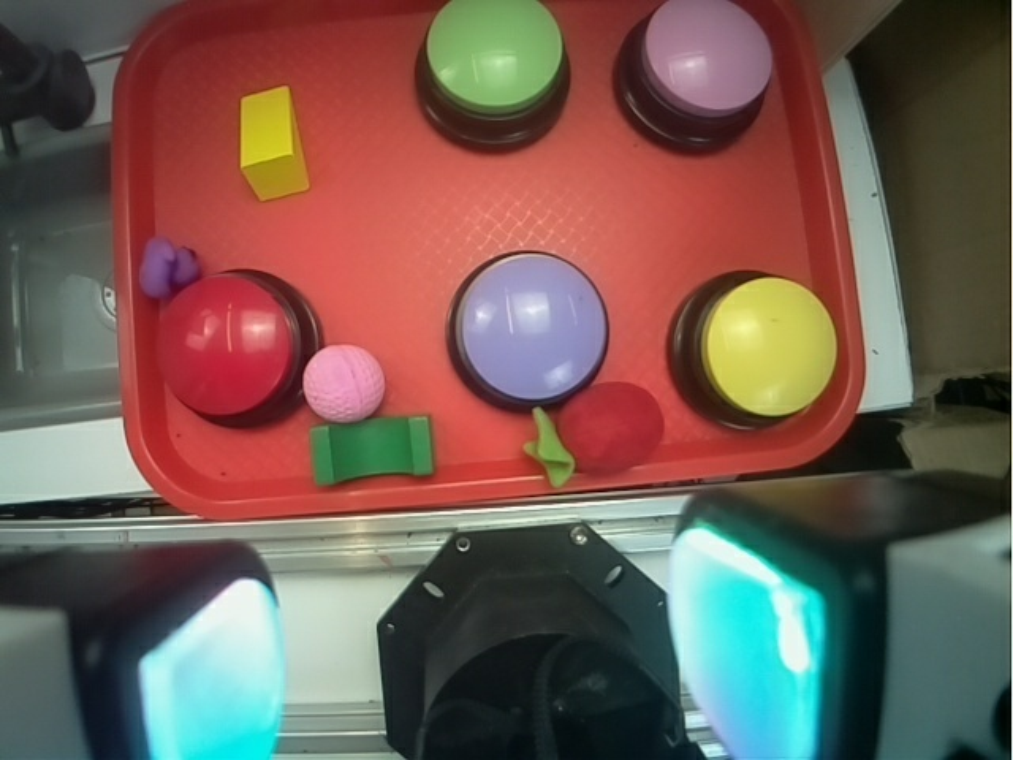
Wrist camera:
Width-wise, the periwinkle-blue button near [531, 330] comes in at 9 centimetres.
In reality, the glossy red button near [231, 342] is 8 centimetres wide.
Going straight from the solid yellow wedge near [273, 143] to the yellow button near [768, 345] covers 31 centimetres.
